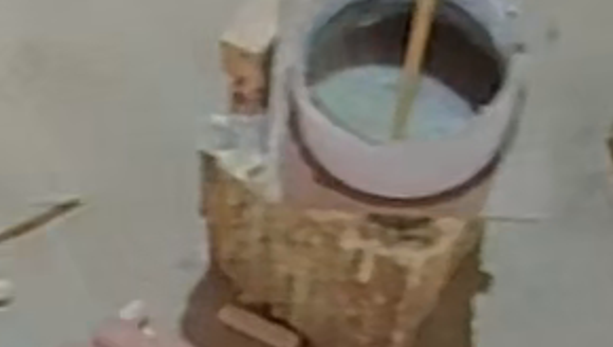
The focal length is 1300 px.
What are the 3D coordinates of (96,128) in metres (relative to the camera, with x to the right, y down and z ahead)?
(-0.114, -0.025, 0.701)

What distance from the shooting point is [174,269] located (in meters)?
0.653

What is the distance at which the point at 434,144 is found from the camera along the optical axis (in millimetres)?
505

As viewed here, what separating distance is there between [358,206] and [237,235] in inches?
3.47

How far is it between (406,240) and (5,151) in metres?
0.266

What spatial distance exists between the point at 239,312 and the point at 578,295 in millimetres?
167

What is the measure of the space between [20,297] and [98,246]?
48 mm

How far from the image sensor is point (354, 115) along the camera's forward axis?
0.517 m

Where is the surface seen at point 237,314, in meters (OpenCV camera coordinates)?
(-0.034, 0.069, 0.639)

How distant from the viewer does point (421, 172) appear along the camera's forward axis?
20.05 inches

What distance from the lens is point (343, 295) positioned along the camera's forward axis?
580mm

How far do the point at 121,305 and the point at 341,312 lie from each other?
122 mm

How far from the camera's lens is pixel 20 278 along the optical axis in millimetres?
652

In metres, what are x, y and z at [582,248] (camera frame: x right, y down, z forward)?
(0.137, 0.038, 0.665)

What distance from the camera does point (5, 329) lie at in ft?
2.087

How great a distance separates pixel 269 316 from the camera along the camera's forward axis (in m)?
0.634

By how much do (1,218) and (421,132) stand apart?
10.25 inches

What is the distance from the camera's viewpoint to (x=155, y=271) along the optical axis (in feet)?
2.147
